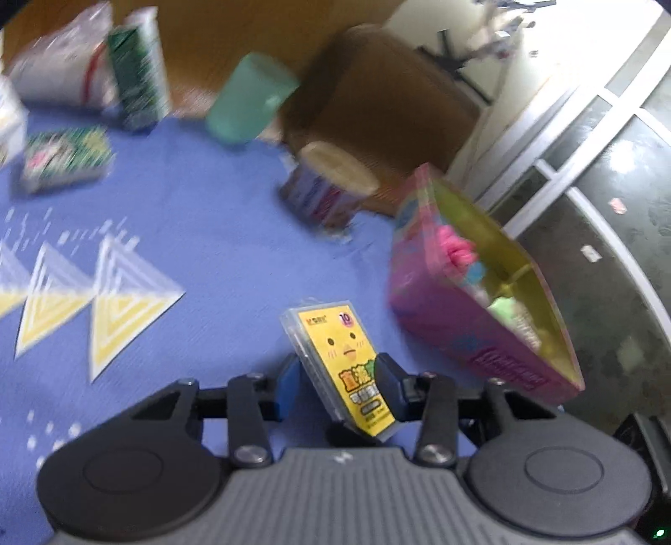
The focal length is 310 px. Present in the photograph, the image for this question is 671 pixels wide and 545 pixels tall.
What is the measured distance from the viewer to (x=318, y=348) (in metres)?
0.157

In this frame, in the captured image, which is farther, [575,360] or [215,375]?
[575,360]

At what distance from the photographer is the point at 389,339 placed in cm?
24.7

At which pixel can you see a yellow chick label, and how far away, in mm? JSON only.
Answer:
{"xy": [343, 356], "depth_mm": 166}

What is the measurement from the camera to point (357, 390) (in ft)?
0.516

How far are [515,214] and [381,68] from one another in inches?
17.80

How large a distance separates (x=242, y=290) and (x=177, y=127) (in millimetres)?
237

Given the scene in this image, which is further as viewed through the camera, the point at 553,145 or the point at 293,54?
the point at 553,145

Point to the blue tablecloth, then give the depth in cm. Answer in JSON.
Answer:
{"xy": [218, 234], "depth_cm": 21.8}

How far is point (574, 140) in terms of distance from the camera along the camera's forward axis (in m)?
0.504

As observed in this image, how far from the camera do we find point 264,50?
0.333m

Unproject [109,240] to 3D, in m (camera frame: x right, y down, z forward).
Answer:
(-0.148, -0.030, 0.157)

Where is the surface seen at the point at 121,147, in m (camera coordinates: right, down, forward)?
(-0.204, -0.129, 0.213)

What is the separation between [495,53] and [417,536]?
59.0 cm

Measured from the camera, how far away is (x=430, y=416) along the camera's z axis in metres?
0.076

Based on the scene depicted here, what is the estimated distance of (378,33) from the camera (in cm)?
34.4

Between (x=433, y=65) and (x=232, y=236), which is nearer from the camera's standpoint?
(x=232, y=236)

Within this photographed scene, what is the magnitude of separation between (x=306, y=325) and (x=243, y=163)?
8.98 inches

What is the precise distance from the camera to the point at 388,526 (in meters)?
0.040

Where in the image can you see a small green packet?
(63, 158)
